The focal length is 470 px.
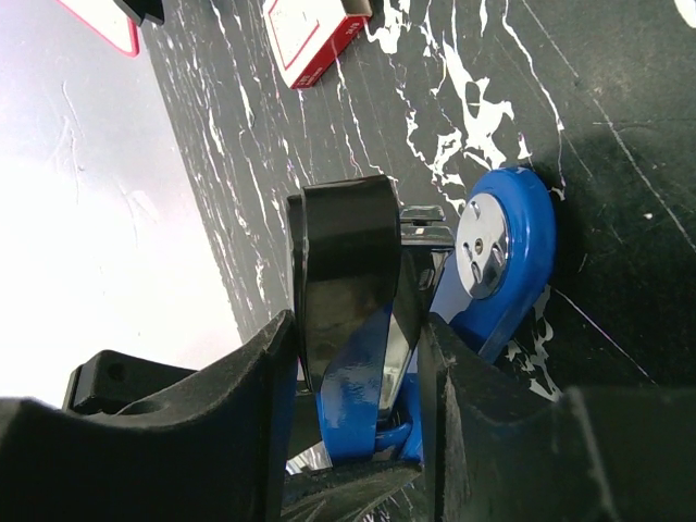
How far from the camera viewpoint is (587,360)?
4.70 inches

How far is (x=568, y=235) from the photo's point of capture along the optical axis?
0.373 ft

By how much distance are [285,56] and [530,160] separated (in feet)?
0.437

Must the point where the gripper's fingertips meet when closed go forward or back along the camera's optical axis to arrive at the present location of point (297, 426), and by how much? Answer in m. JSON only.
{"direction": "forward", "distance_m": 0.058}

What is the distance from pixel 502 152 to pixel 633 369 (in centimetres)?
6.4

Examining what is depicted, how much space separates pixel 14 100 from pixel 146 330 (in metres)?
0.337

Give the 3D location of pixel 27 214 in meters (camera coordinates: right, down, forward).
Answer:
(-0.410, -0.059, 0.636)

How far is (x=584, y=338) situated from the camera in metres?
0.118

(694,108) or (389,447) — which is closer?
(694,108)

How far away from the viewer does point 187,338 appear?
27.95 inches

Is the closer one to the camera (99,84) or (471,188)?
(471,188)

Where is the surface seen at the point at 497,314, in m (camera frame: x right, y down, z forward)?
(0.039, 0.014, 0.121)

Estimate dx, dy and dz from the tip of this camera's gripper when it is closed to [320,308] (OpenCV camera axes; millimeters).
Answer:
(-10, -8, -40)

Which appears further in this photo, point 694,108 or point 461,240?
point 461,240

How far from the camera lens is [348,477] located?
6.86 inches

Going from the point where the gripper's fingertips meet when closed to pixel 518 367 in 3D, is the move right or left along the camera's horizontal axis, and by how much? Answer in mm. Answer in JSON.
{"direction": "right", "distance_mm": 50}

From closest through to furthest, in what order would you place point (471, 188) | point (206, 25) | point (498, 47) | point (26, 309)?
1. point (498, 47)
2. point (471, 188)
3. point (206, 25)
4. point (26, 309)

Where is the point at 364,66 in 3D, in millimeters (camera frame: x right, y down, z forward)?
(7, -72, 176)

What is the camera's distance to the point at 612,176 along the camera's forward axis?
3.87 inches

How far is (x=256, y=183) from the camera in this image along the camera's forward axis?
1.197 ft

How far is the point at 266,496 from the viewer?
0.093 metres

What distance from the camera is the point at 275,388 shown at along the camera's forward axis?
3.98 inches

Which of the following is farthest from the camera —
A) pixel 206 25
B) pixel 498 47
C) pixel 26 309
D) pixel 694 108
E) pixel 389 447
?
pixel 26 309

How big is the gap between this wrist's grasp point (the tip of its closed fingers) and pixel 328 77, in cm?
11.3

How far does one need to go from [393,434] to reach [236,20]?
255 mm

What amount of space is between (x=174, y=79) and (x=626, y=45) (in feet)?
1.789

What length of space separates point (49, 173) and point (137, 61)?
0.638 feet
